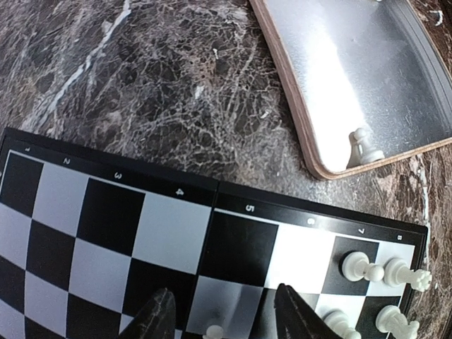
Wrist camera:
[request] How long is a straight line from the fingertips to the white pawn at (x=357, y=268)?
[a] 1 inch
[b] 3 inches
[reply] b
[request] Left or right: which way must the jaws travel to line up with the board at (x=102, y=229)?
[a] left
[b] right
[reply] a
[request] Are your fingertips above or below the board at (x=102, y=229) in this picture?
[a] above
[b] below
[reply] b
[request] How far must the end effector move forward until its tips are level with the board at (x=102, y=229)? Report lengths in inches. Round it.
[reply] 1 inch.
